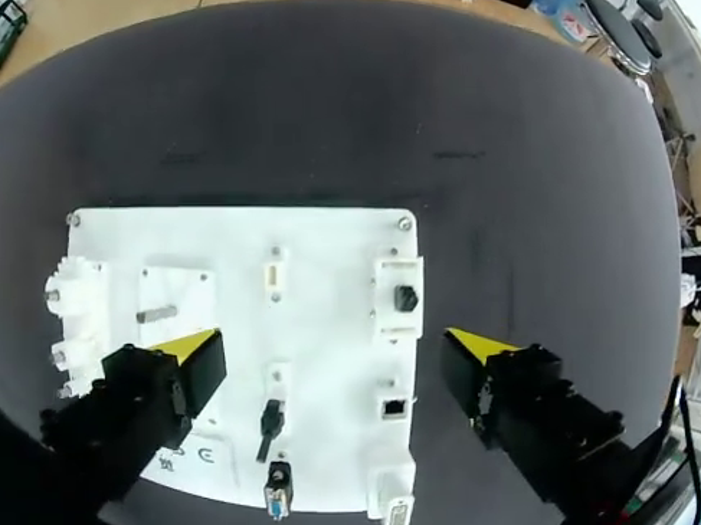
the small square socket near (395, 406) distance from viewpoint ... 18.2 cm
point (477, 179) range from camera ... 21.9 cm
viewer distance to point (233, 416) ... 19.2 cm
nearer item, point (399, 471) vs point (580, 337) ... Point (399, 471)
